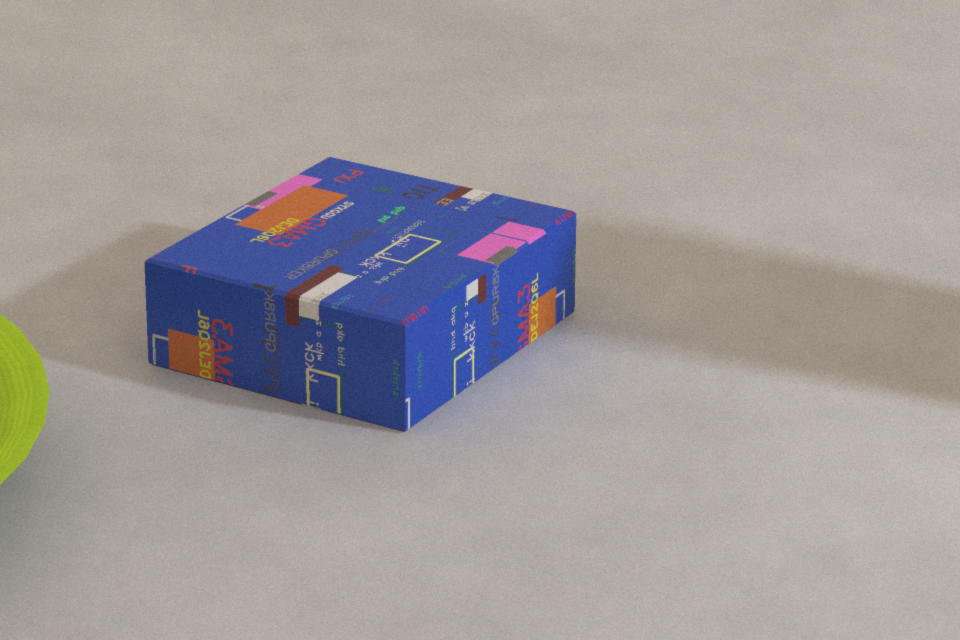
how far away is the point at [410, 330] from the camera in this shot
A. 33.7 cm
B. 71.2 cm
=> B
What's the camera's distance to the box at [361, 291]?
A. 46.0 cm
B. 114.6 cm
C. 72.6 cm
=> C
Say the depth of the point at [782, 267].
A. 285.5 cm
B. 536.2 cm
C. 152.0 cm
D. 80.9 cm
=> D
